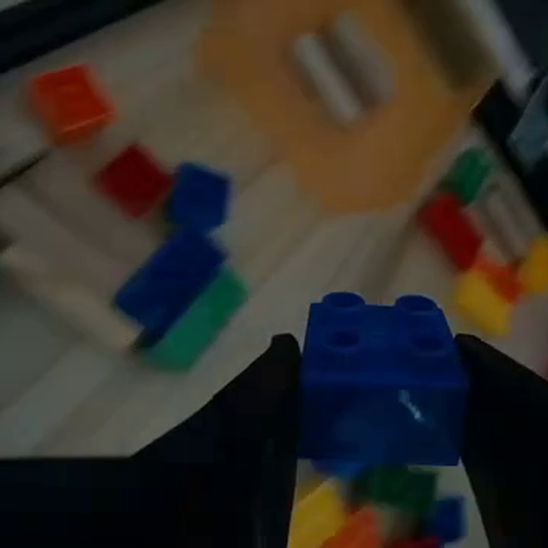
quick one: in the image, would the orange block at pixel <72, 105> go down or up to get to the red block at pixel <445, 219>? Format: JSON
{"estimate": "down"}

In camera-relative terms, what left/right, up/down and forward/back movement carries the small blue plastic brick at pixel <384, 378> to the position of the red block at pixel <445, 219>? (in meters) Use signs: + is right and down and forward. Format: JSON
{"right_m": 0.090, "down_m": -0.072, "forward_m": 0.366}

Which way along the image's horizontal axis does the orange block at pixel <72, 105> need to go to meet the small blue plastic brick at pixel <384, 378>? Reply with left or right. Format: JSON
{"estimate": "right"}

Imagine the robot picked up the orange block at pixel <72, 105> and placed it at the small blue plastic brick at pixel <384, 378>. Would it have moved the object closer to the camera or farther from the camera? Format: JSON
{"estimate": "closer"}

